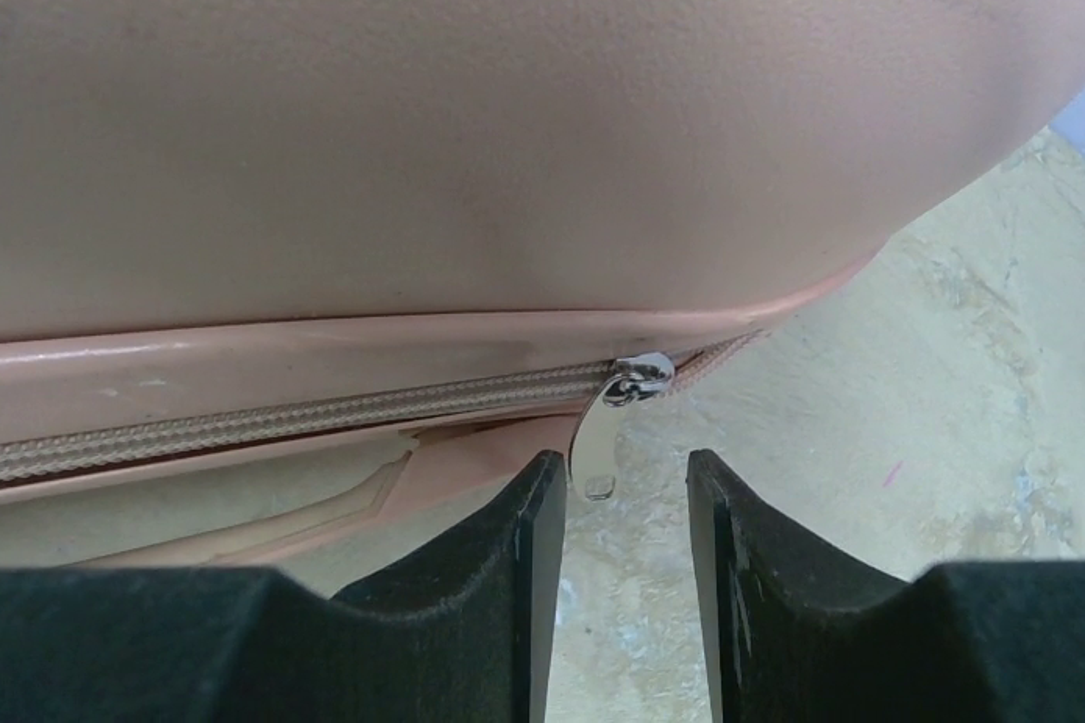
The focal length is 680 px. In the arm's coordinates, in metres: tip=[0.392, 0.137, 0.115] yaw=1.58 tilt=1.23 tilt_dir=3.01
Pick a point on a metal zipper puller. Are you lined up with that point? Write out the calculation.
Metal zipper puller: at (639, 380)
Going straight down, the gripper lands at: (516, 535)
Gap right in the image ≈ -0.005 m (measured parallel to the ground, though from here the point appears right of the landing spot)
Gap up in the image ≈ 0.016 m
Image right, in the arm's axes = (cos(yaw), sin(yaw)) = (cos(1.58), sin(1.58)) = (-0.009, 1.000)
Image up, in the arm's axes = (-sin(yaw), cos(yaw)) = (-1.000, -0.009)
Move = gap right × image right + gap up × image up = -0.005 × (-0.009, 1.000) + 0.016 × (-1.000, -0.009) = (-0.016, -0.005) m
New position = tip + move = (0.392, 0.137) + (-0.016, -0.005) = (0.376, 0.132) m
Distance to move = √((-0.016)² + (-0.005)²) = 0.017 m
Lined up (within 0.02 m)? 0.017 < 0.02, so yes
